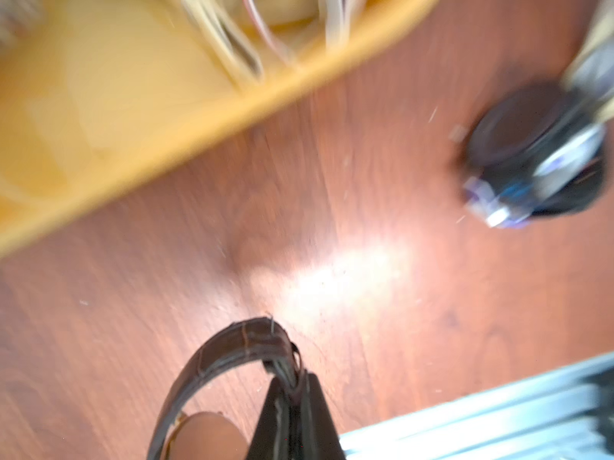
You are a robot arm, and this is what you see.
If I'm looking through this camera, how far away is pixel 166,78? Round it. 0.13 m.
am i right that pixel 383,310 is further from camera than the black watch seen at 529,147 Yes.
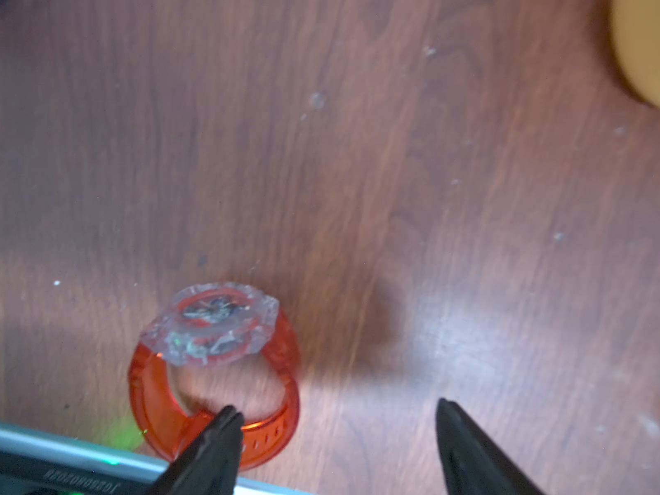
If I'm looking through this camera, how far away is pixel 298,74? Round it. 0.10 m.
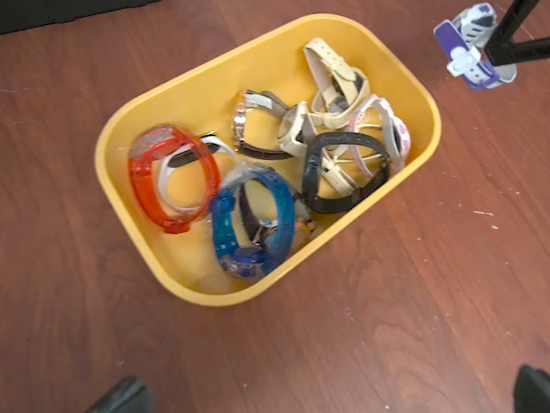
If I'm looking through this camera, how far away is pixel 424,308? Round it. 0.30 m.
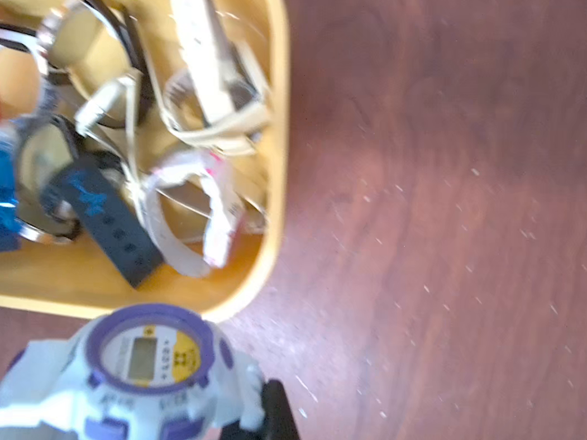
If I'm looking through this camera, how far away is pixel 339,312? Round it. 0.22 m.
